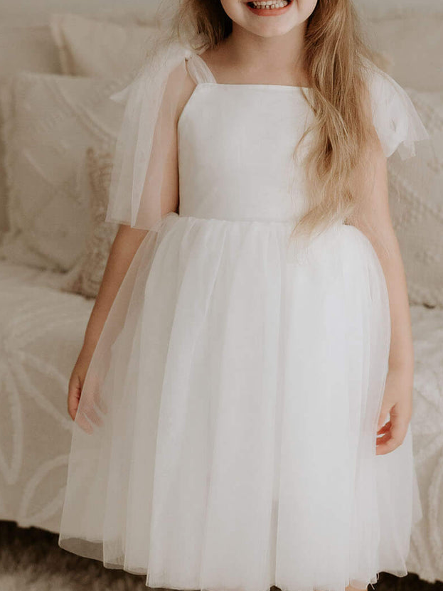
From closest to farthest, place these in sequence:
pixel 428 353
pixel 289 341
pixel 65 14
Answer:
pixel 289 341
pixel 428 353
pixel 65 14

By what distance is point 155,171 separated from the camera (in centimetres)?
106

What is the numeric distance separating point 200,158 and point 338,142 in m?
0.15

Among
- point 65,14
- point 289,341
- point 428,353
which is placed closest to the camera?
point 289,341

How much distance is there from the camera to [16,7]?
7.23 ft

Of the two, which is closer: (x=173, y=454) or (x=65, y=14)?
(x=173, y=454)

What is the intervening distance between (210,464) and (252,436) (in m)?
0.05

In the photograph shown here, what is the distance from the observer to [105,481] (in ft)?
3.56

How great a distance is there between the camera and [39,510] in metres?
1.41

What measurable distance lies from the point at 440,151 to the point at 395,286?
50cm

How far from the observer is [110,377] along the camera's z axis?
1095 millimetres

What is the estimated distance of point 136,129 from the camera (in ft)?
3.42

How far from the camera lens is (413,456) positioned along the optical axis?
1.19 metres

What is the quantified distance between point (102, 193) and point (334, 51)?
638mm

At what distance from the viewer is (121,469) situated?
1047mm

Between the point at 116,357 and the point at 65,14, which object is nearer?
the point at 116,357

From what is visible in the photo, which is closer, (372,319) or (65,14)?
(372,319)

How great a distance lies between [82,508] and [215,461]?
9.0 inches

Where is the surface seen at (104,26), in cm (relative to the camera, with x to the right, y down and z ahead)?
(-23, -53, 185)

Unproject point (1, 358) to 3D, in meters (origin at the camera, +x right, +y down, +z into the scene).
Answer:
(-0.32, 0.09, 1.41)

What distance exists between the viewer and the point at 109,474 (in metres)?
1.05

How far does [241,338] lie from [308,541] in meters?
0.22

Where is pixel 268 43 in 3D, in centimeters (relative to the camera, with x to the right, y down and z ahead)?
(5, -28, 104)
